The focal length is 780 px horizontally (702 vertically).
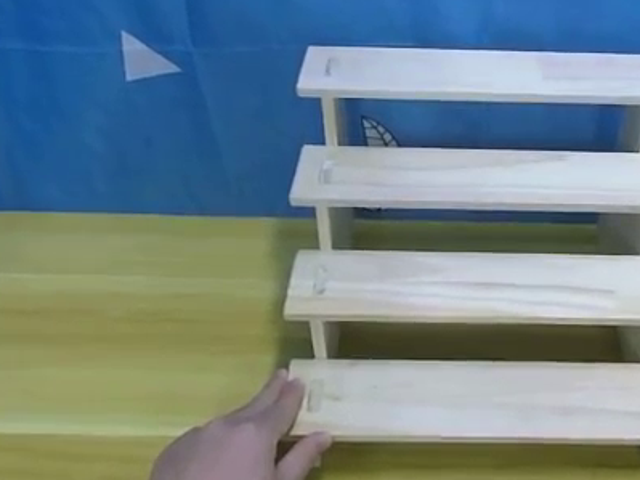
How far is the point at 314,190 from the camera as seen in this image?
58.1cm

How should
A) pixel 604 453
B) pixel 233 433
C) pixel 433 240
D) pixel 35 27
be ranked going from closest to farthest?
pixel 233 433 → pixel 604 453 → pixel 35 27 → pixel 433 240

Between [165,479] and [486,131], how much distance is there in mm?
406

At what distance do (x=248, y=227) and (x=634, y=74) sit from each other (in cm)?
41.3

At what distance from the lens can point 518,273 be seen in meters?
0.582

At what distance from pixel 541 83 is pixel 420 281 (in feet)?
0.634

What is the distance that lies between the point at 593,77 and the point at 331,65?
206mm

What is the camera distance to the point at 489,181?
57.9cm

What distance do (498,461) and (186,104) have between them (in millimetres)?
428

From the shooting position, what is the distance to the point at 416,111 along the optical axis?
27.72 inches

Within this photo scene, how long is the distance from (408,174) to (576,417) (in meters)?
0.232

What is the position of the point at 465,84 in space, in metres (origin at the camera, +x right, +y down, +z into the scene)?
(0.109, -0.131, 0.578)

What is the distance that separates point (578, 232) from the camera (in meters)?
0.737

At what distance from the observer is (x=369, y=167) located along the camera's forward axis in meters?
0.600

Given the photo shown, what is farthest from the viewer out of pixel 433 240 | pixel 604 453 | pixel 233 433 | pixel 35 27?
pixel 433 240

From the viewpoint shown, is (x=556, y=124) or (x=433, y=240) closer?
(x=556, y=124)

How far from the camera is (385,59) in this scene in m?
0.614

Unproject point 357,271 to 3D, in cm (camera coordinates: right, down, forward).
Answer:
(2.8, 2.6, 59.9)

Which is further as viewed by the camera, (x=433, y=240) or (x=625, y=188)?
(x=433, y=240)

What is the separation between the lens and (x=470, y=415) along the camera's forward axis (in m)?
0.568

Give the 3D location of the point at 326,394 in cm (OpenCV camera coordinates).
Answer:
(0.7, 12.3, 59.0)

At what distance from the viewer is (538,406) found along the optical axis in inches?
22.21

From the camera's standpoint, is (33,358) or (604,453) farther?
(33,358)
